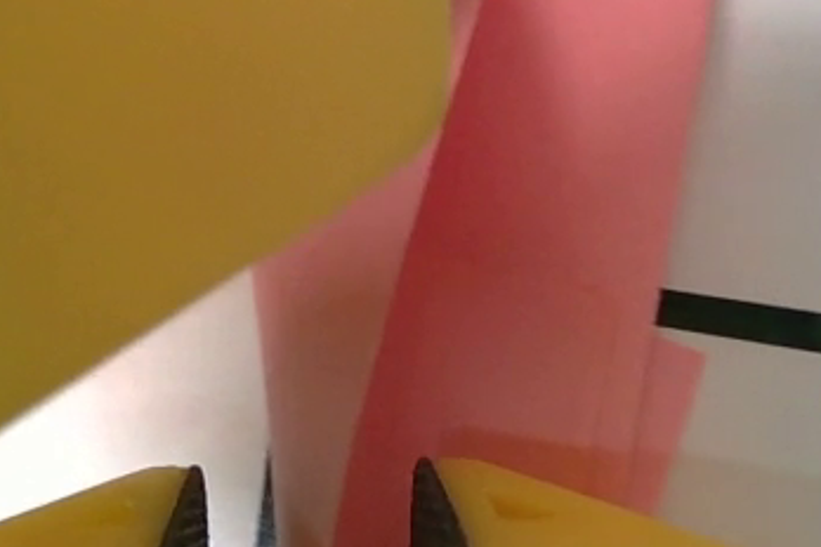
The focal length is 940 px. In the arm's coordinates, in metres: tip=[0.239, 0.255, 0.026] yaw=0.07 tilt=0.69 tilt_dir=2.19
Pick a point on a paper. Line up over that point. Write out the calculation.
Paper: pixel (574, 62)
Where the gripper would land: (365, 477)
Error right in the image ≈ 0.025 m
Error up in the image ≈ 0.046 m
Image right, in the arm's axes = (cos(yaw), sin(yaw)) = (cos(0.07), sin(0.07)) = (0.998, 0.070)
Image up, in the arm's axes = (-sin(yaw), cos(yaw)) = (-0.070, 0.998)
Move = error right * image right + error up * image up = 0.025 * (0.998, 0.070) + 0.046 * (-0.070, 0.998) = (0.022, 0.048) m
Goal = tip + move = (0.239, 0.255) + (0.022, 0.048) = (0.261, 0.303) m
Distance to move = sqrt(0.022^2 + 0.048^2) = 0.053 m
Lined up before the move (within 0.02 m)? 0.053 >= 0.02, so no
